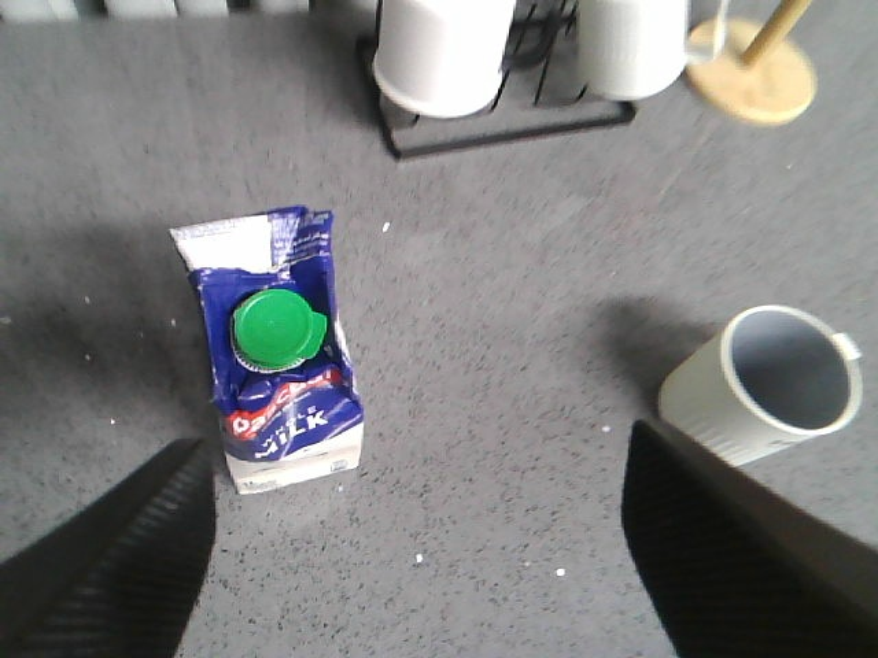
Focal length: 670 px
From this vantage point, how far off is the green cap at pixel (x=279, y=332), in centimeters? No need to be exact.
Approximately 26cm

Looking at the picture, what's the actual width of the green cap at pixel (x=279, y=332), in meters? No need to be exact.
Approximately 0.04m

